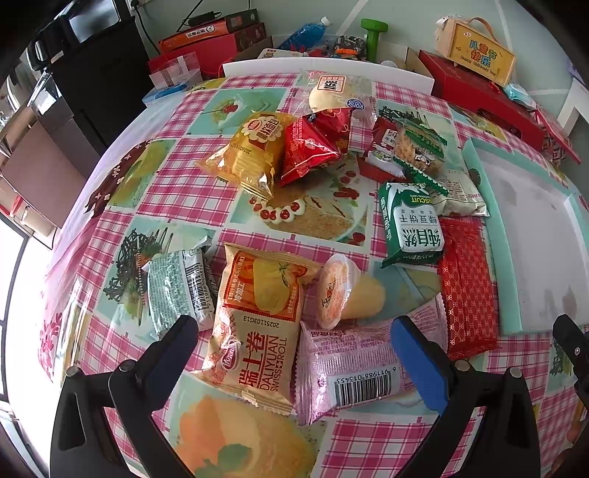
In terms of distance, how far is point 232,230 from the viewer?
7.44 inches

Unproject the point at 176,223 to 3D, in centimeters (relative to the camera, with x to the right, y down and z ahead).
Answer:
(-11.4, -2.9, 19.8)

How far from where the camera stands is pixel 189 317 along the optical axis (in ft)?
0.315

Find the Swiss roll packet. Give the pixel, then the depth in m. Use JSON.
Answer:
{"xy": [258, 331], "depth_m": 0.124}

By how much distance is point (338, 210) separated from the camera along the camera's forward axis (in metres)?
0.188

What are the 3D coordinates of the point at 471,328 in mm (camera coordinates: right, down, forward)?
(134, 57, 124)

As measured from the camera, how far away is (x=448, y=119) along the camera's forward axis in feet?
0.772

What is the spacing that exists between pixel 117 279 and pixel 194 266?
0.117m

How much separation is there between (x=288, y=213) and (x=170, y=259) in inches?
4.06

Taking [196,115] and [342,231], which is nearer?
[342,231]

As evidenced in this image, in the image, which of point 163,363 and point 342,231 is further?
point 342,231

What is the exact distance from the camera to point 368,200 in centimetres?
19.2

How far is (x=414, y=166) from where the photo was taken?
0.168 metres

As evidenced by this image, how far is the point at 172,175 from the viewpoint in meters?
0.228

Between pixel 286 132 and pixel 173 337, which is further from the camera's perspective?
pixel 286 132

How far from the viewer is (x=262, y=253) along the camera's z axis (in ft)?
0.480

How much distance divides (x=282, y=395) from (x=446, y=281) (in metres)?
0.144

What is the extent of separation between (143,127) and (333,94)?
334mm
